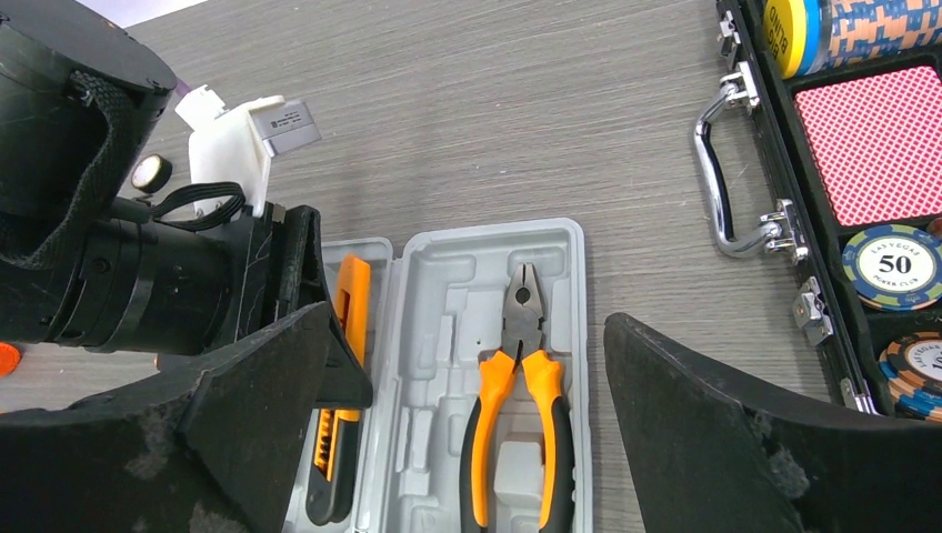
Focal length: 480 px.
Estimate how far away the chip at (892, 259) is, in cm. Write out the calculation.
True span ~ 4.1 cm
Endpoints: (892, 224), (892, 310)
Apparent span = 310 - 224 = 86 px
Distance from the camera = focal length * true span / apparent span = 480 * 4.1 / 86 = 22.9 cm
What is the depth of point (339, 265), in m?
0.351
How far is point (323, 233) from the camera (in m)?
0.391
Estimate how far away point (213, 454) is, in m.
0.086
